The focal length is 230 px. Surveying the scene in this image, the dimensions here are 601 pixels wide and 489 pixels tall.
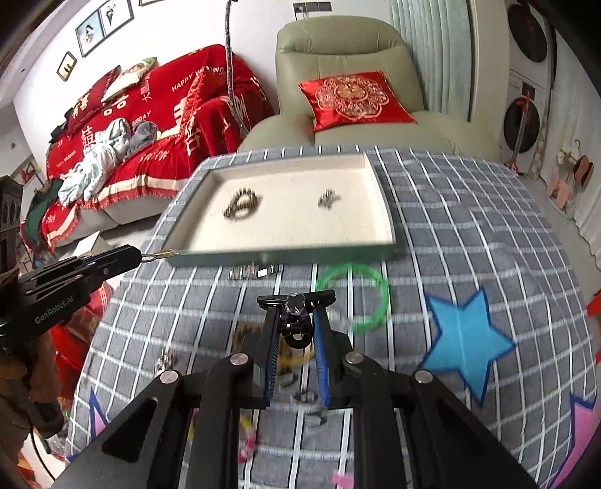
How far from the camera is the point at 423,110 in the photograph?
90.8 centimetres

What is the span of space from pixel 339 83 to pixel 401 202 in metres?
0.821

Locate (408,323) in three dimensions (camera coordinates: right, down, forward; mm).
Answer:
(111, 64, 198)

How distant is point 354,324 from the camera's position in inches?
8.17

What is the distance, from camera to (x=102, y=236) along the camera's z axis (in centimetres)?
135.4

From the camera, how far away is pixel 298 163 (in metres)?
0.375

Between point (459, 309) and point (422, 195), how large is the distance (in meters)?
0.189

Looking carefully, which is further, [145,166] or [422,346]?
[145,166]

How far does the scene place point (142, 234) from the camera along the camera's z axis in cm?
127.3

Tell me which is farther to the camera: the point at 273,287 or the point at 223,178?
the point at 223,178

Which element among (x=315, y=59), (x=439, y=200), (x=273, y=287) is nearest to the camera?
(x=273, y=287)

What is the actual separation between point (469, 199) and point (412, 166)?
0.402ft

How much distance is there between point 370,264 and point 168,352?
0.247m

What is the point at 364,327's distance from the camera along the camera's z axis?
20.2cm

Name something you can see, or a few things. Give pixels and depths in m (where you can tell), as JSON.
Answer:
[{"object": "silver chain", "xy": [251, 272]}, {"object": "beaded bracelet", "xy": [241, 205]}, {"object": "blue star sticker", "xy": [463, 339], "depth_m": 0.173}, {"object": "cream tray", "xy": [383, 210], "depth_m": 0.266}, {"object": "green bangle", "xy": [354, 296]}, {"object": "clear gem", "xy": [295, 304]}]

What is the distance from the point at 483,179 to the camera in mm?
322

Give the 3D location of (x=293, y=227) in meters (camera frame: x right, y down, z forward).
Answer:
(-0.002, -0.039, 0.300)

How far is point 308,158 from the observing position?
1.211 feet
